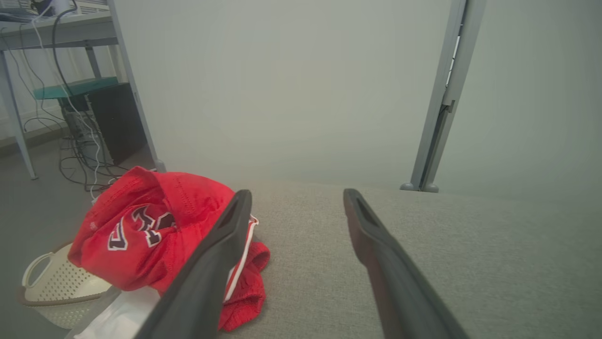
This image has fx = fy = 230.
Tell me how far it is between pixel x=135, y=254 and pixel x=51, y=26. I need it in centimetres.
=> 103.3
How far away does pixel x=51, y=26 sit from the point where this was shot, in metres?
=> 0.707
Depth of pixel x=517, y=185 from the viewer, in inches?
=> 26.6
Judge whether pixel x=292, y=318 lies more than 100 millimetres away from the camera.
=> Yes.
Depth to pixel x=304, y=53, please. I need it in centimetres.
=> 62.8
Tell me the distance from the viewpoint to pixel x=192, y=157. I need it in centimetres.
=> 87.0
